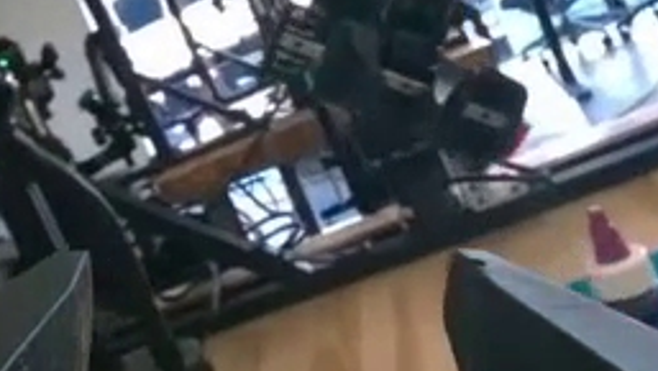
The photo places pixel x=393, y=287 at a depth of 75 cm.
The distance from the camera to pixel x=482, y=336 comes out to 10 cm.
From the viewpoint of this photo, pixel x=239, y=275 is 87 cm away.
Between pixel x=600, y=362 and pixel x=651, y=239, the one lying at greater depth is pixel x=651, y=239.
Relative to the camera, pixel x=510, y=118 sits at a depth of 61 cm.
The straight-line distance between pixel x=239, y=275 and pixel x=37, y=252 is 21 cm.
